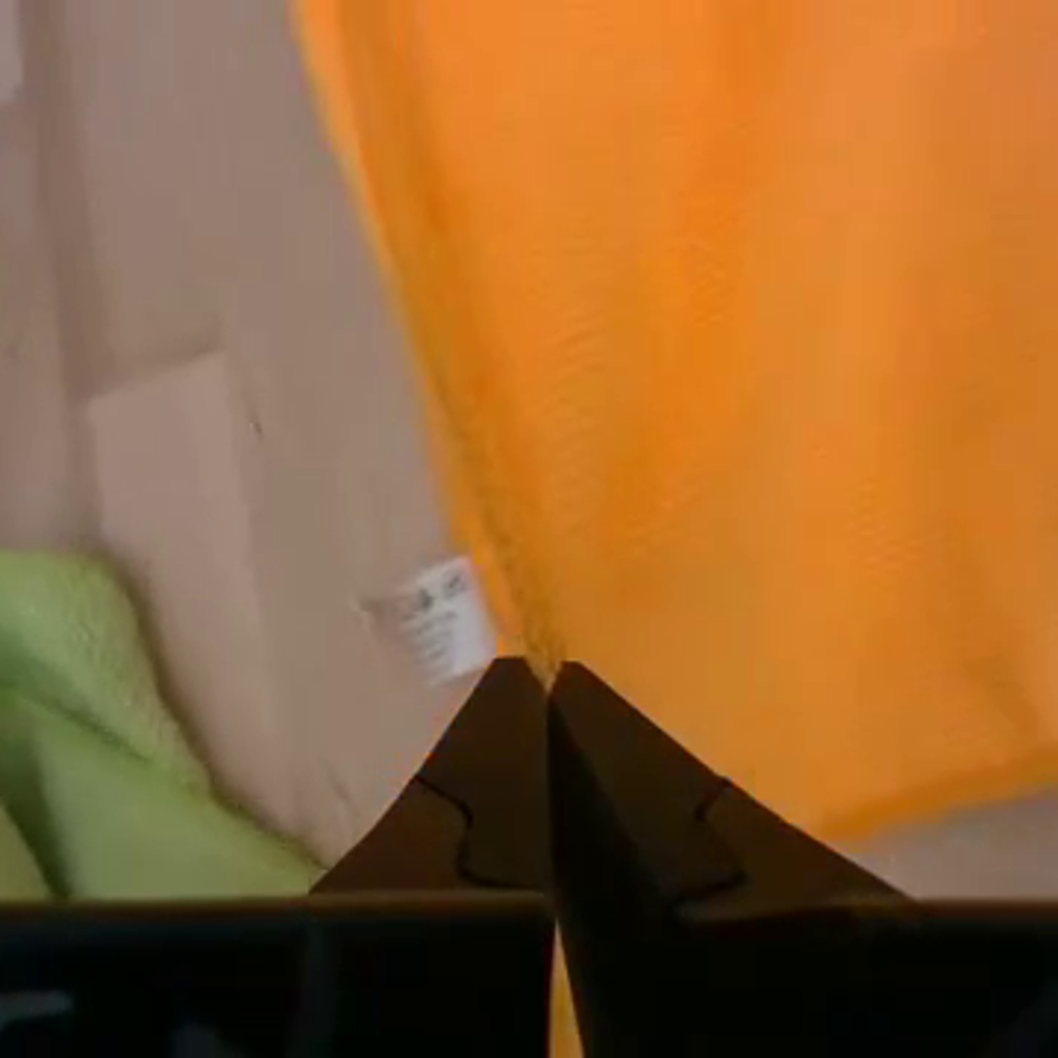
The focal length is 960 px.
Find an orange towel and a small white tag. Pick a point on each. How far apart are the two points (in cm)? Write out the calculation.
Orange towel: pixel (906, 289), depth ≈ 14.5 cm
Small white tag: pixel (430, 612), depth ≈ 18.2 cm
Difference in the image plane ≈ 9.1 cm
Depth difference = 18.2 - 14.5 = 3.7 cm
Distance = sqrt(difference in the image plane^2 + depth difference^2) = sqrt(9.1^2 + 3.7^2) = 9.8 cm
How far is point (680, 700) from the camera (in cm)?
15.8
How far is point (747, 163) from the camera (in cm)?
15.4
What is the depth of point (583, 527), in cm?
16.2
